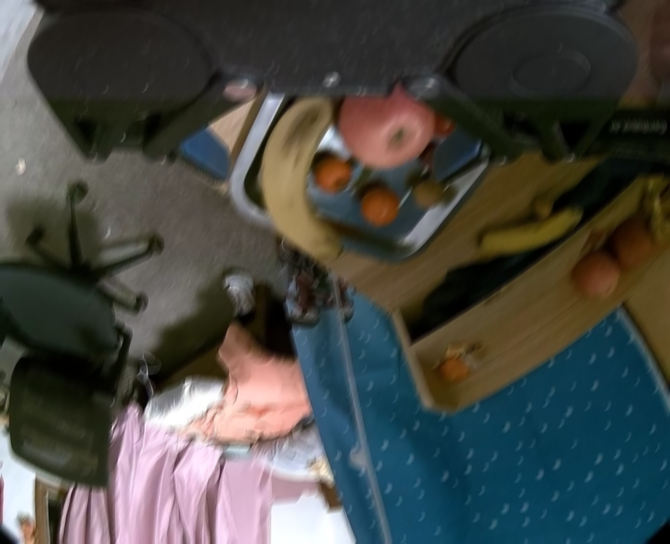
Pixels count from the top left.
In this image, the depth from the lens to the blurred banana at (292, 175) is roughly 0.211 metres.
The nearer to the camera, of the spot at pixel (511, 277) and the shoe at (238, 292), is the spot at pixel (511, 277).
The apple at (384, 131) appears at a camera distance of 0.185 metres.
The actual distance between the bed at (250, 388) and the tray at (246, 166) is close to 1.053 metres.
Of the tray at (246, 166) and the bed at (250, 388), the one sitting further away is the bed.
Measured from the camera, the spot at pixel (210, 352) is 1.331 metres away.
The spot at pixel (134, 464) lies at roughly 1.224 metres from the camera.
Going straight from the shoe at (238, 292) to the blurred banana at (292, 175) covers 1.153 metres.
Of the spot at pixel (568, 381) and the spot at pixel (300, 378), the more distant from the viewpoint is the spot at pixel (300, 378).
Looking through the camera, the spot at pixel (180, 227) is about 1.093 metres away.
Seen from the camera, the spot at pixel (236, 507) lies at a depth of 1.620 metres.
